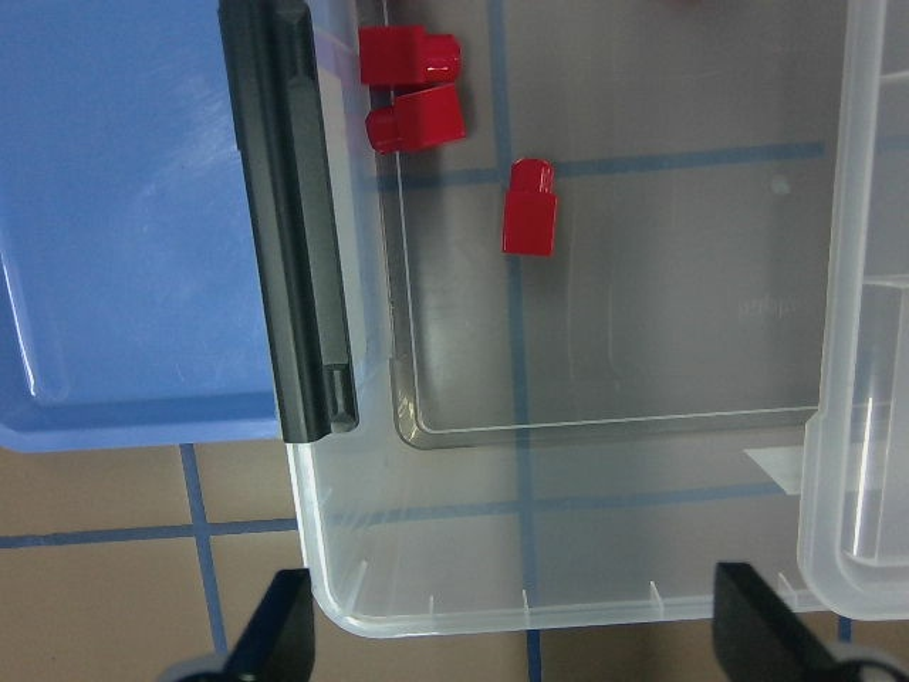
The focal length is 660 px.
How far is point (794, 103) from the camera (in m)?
0.43
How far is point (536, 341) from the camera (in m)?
0.47
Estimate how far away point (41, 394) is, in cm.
47.5
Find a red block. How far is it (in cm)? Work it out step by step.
Position in the image: (399, 56)
Opposite edges: (360, 56), (459, 56)
Span in pixels = 459 − 360 = 99 px
Physical span ≈ 6.0 cm
Depth = focal length × physical span / span in pixels = 660 × 6.0 / 99 = 40.0 cm
